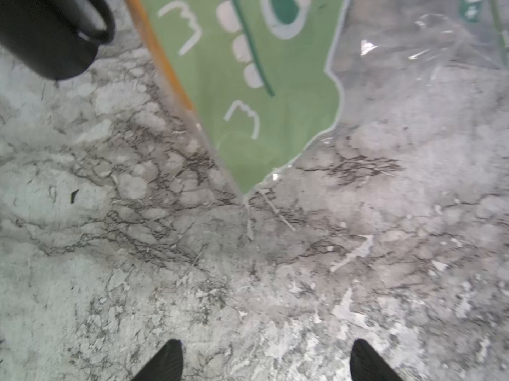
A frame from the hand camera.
> Give the sideways, vertical and forward/back distances from the fingertips to the green zip strip at x=258, y=65. No need to be exact.
Left by 0cm, then up by 10cm, then forward by 12cm
